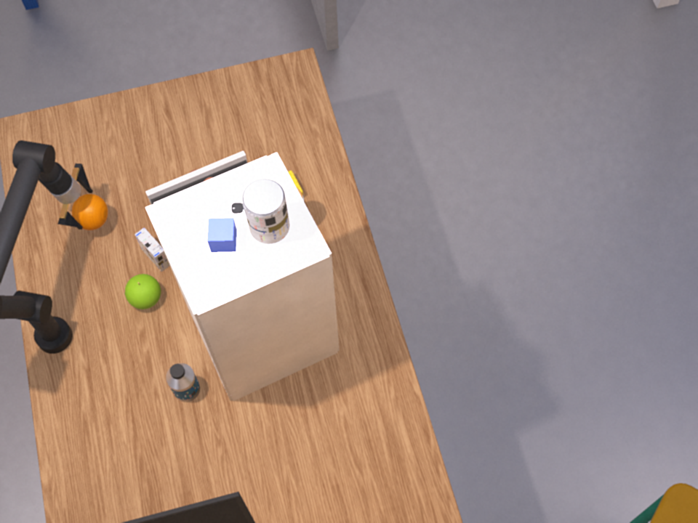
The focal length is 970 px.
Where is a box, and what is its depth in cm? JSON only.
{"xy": [152, 249], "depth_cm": 217.5}
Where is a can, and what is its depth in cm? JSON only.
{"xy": [266, 211], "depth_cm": 162.9}
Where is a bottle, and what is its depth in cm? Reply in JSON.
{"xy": [182, 382], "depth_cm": 201.7}
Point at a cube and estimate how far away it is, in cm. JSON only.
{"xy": [222, 234], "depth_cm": 168.4}
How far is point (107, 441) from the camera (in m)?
2.06
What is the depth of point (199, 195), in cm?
177.2
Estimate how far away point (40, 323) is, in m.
2.04
